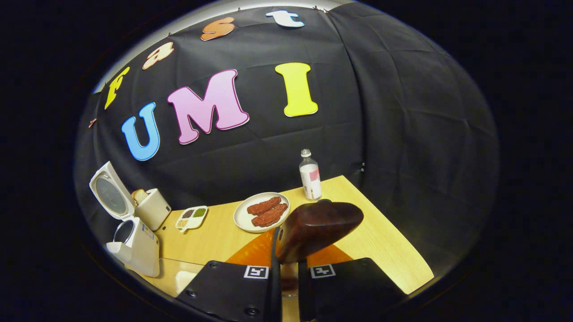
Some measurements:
> Do you think pixel [377, 165] or the spoon at [315, 230] is closer to the camera?
the spoon at [315, 230]
> I want to know how far pixel [337, 205] is from the camera. No need to be exact.
7 cm
> Which is farther away in this picture, pixel [386, 112] or pixel [346, 240]?
pixel [386, 112]
> How far does the camera sit from pixel [236, 224]? No need to be exact.
44 cm
> Where along the depth axis is pixel [192, 236], counting from the camera? No need to be exact.
39 cm
> the camera and pixel [322, 124] more than 29 cm apart?
yes
